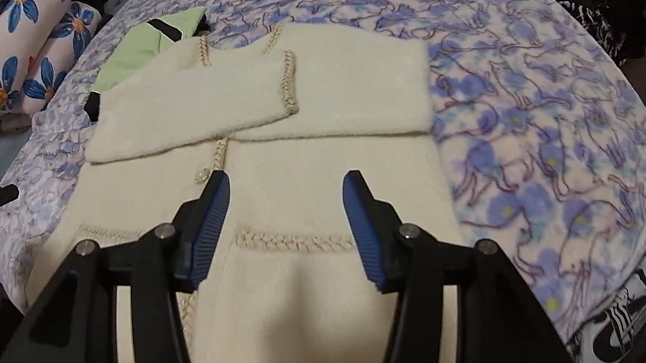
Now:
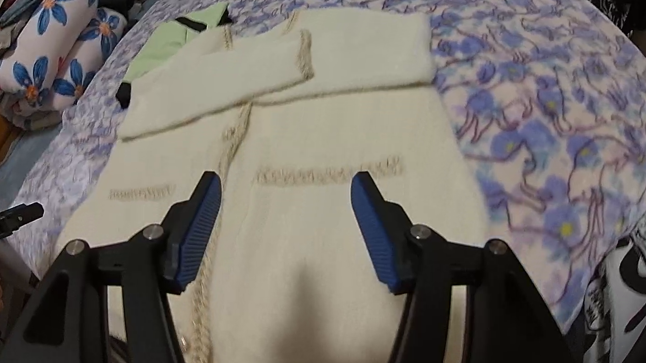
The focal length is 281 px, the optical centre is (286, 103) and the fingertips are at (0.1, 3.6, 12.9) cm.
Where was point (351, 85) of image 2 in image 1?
[340, 128]
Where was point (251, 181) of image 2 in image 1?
[229, 241]
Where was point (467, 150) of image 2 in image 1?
[463, 214]
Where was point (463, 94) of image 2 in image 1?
[462, 146]
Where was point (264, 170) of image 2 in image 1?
[243, 228]
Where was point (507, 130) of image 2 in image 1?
[505, 192]
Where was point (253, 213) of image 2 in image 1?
[233, 278]
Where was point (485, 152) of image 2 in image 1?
[482, 218]
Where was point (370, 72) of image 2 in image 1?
[362, 113]
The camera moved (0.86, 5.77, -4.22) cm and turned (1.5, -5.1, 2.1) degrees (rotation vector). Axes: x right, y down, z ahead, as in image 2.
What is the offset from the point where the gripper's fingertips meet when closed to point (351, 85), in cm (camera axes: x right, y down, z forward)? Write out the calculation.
Match in image 1: (340, 128)
Lens distortion: small
Corrected for the turn = (340, 128) rotated by (-1.5, 5.1, -2.1) degrees = (368, 134)
Shift in y = 134 - 85 = 49 px
Pixels from centre = 134 - 103 = 31 px
Depth = (focal length * move down - pixels from centre * move ahead) / shift = (281 * 5.77 - 31 * (-4.22)) / 49 = (1621.37 - (-130.82)) / 49 = 1752.19 / 49 = 35.8 cm
Right of the camera: about 8.5 cm
Down from the camera: about -2.4 cm
From the fingertips = (right, down, depth) - fingertips = (8.5, -2.4, 35.8) - (0.1, 3.6, 12.9) = (8.4, -6.0, 22.9) cm
Would the fingertips close on that exact spot? no
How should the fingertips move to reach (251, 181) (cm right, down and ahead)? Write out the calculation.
Match in image 1: (229, 241)
Lens distortion: too large to triangulate
Depth by eye: about 27.4 cm
Right of the camera: about -3.5 cm
Down from the camera: about 7.8 cm
From the fingertips = (right, down, depth) - fingertips = (-3.5, 7.8, 27.4) - (0.1, 3.6, 12.9) = (-3.6, 4.2, 14.5) cm
Would the fingertips close on that exact spot? no
